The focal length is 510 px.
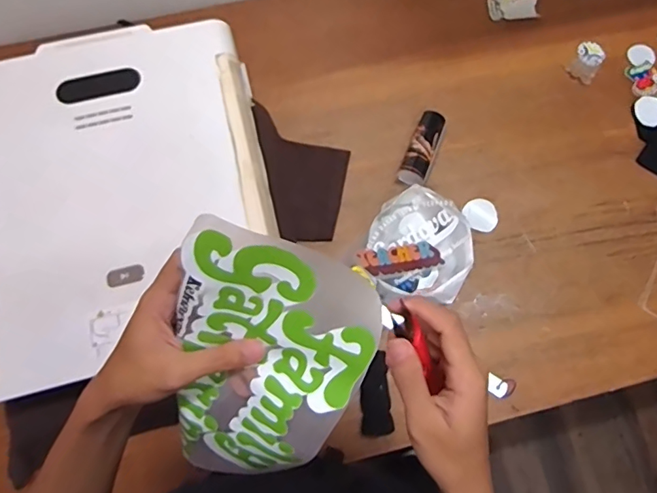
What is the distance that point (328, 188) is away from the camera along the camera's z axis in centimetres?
91.8

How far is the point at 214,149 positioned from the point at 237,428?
1.461ft

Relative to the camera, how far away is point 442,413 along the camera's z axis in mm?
328

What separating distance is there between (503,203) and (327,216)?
0.313m

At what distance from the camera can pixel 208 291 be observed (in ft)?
1.137

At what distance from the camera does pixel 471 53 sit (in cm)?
99.1

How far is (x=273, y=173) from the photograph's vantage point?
3.041 ft

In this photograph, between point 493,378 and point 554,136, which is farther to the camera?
point 554,136

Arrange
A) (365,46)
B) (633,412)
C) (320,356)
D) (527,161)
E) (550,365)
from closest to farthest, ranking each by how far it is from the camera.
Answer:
(320,356)
(550,365)
(527,161)
(365,46)
(633,412)

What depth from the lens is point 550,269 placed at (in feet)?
2.790

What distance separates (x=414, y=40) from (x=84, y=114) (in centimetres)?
61.1

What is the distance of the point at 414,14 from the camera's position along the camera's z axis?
40.13 inches

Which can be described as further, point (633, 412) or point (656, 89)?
point (633, 412)

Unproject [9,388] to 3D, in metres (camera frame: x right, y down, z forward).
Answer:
(-0.403, 0.181, 0.680)

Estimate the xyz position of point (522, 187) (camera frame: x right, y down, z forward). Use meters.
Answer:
(0.347, -0.105, 0.882)

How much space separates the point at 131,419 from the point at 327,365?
0.560 feet

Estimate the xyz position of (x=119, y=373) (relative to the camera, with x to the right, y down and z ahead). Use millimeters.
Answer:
(-146, 89, 370)

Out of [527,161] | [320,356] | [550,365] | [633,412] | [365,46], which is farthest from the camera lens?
[633,412]

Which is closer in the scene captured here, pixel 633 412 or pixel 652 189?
pixel 652 189

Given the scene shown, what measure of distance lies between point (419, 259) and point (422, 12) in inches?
20.88

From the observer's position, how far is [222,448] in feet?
1.335

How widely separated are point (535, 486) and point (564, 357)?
0.861m

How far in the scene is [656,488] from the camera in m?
1.423
